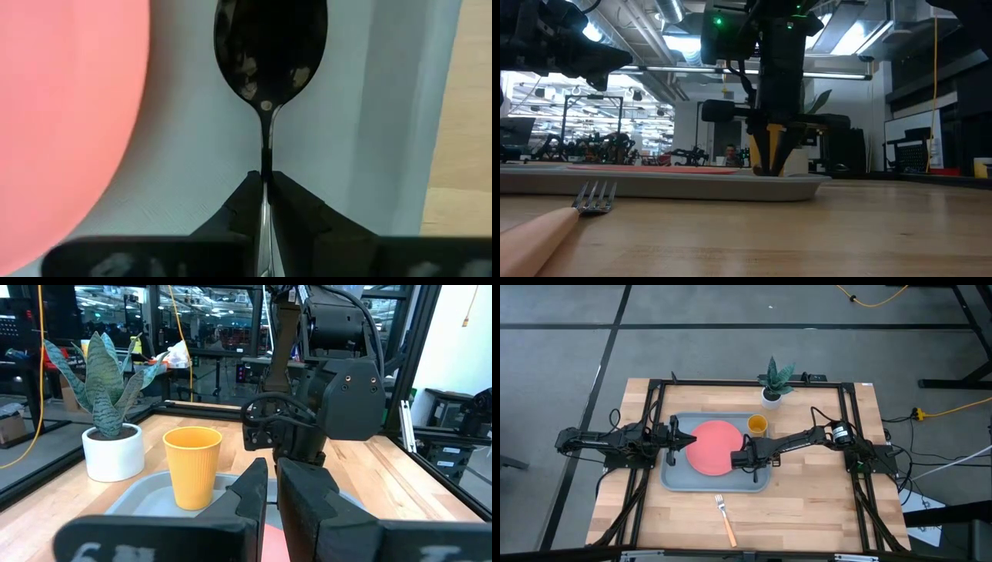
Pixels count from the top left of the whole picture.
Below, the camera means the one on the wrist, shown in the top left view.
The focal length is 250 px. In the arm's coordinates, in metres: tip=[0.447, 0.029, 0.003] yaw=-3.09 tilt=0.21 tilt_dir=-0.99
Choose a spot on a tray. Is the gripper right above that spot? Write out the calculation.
Tray: pixel (361, 114)
Where the gripper would land: (270, 176)
Offset right in the picture ≈ 0.039 m
Offset up in the picture ≈ 0.029 m
Picture right, in the arm's axes = (cos(yaw), sin(yaw)) = (cos(-3.09), sin(-3.09)) = (-0.999, -0.052)
Picture up, in the arm's axes = (-sin(yaw), cos(yaw)) = (0.052, -0.999)
Move = offset right * picture right + offset up * picture up = 0.039 * (-0.999, -0.052) + 0.029 * (0.052, -0.999) = (-0.037, -0.031) m
Target = tip + move = (0.447, 0.029) + (-0.037, -0.031) = (0.410, -0.002) m
Length of the move = sqrt((-0.037)^2 + (-0.031)^2) = 0.048 m
Lined up (within 0.02 m)? 0.048 >= 0.02, so no
